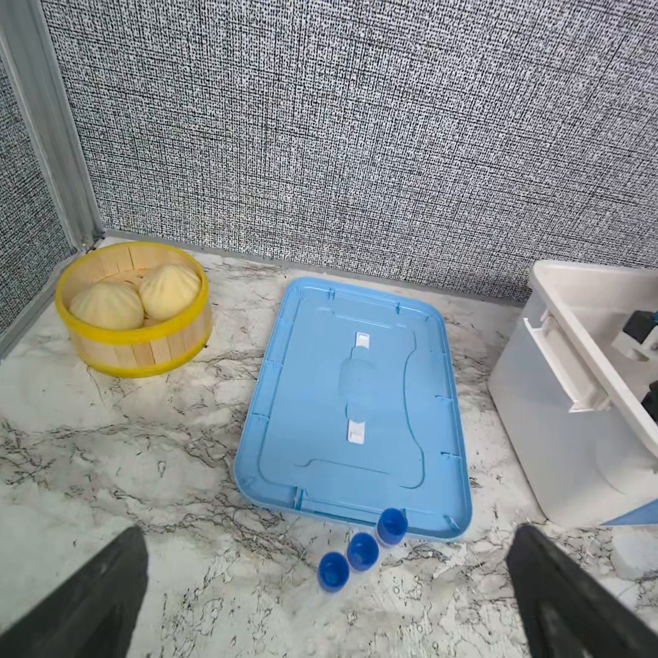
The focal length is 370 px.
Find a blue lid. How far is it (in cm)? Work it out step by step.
Pixel: (352, 440)
Edges: (256, 385), (460, 425)
Size in the image = sqrt((460 - 256)**2 + (425 - 385)**2) = 208 px
Real size ~ 25.0 cm
Depth = focal length * real size / size in the image = 370 * 25.0 / 208 = 44.5 cm
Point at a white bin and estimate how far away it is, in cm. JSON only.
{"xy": [608, 474], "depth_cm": 31.3}
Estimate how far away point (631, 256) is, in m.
0.627
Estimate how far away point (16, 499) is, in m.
0.326
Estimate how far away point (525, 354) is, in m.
0.410
